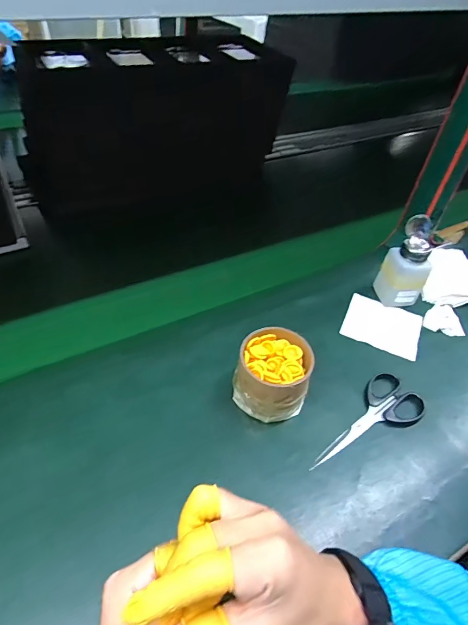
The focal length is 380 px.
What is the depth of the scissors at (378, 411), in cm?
44.8
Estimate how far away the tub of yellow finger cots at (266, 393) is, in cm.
44.5
